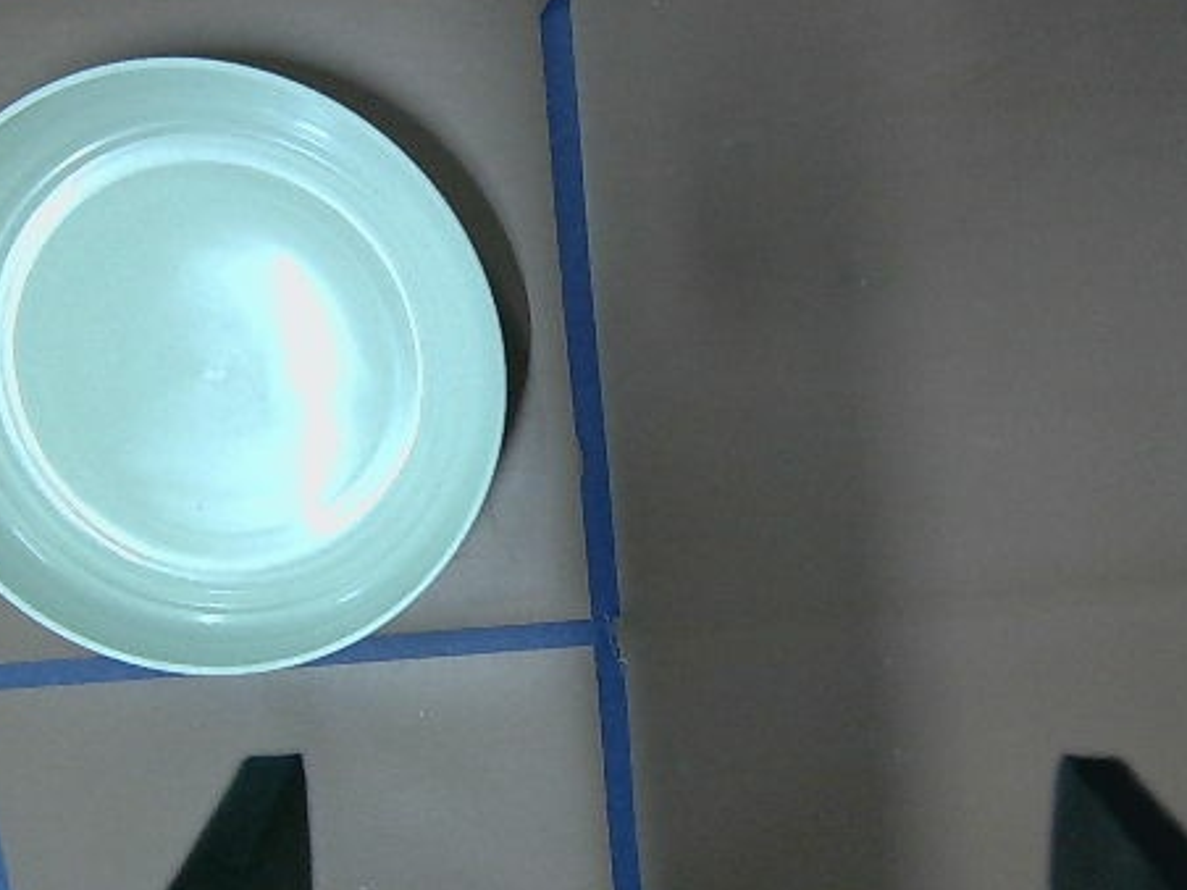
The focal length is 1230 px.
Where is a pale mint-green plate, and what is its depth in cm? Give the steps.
Position in the image: (198, 363)
Endpoints: (195, 61), (195, 670)
Apparent span = 670 - 61 = 609 px
Actual span ≈ 20.0 cm
Distance from the camera = focal length · actual span / apparent span = 1230 · 20.0 / 609 = 40.4 cm
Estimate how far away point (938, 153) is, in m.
0.392
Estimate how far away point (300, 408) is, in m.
0.413
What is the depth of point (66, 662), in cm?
44.5
